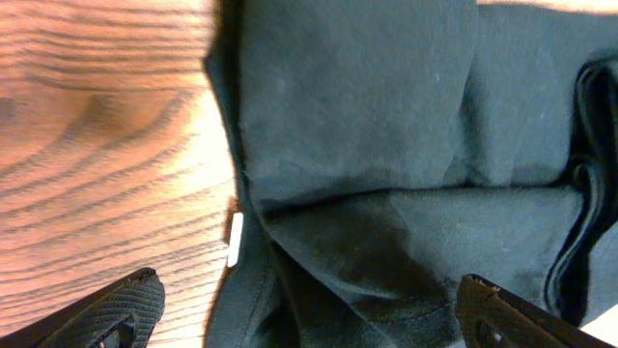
fingertip approach offset of the black garment seen at 365,182 (centimeters)	5
lateral correction for the black garment seen at 365,182	right
